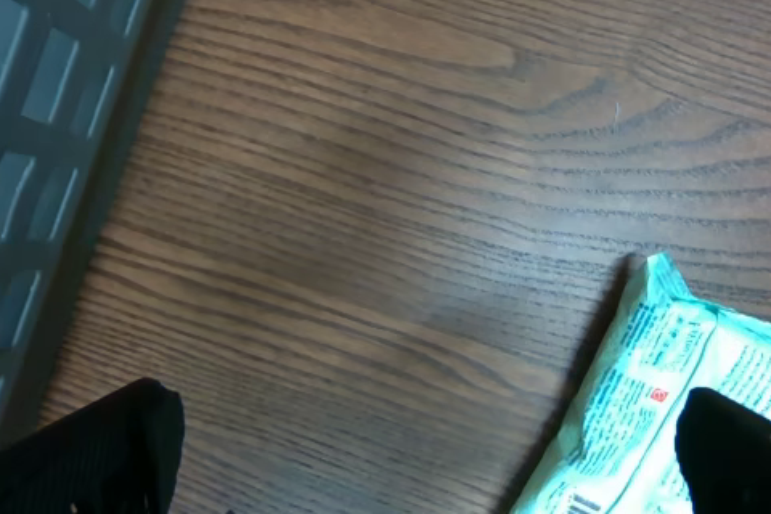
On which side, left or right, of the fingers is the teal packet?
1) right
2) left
1) right
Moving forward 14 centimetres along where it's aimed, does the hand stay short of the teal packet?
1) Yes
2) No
2) No
